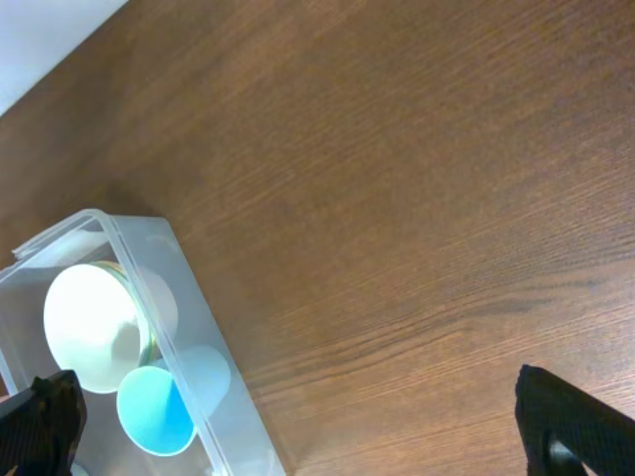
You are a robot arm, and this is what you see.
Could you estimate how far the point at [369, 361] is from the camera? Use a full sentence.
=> The range from the camera to the point at [369, 361] is 379 millimeters.
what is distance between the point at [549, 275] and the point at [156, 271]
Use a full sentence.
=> The actual distance between the point at [549, 275] and the point at [156, 271] is close to 316 millimeters.
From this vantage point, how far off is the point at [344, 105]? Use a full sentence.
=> From the look of it, the point at [344, 105] is 365 millimeters from the camera.
